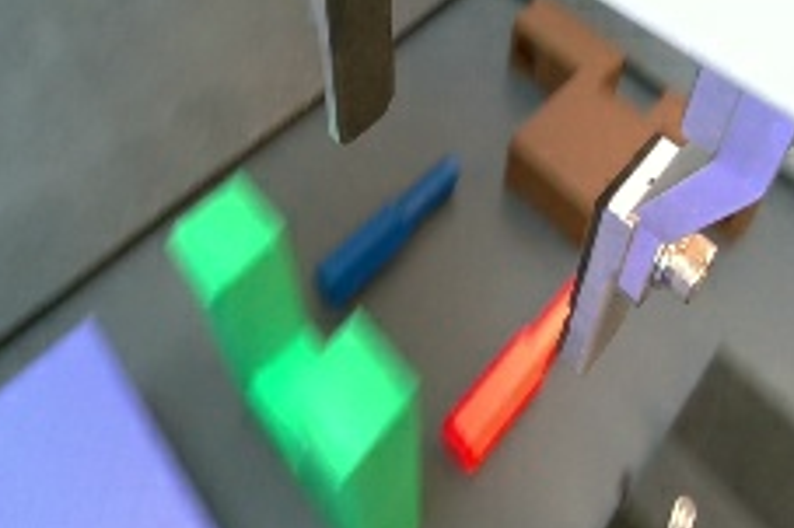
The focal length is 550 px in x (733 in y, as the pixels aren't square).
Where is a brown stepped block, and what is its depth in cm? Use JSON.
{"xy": [585, 138], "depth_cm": 32.1}
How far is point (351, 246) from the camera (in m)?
0.297
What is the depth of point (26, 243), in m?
0.292
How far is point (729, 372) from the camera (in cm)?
24.7
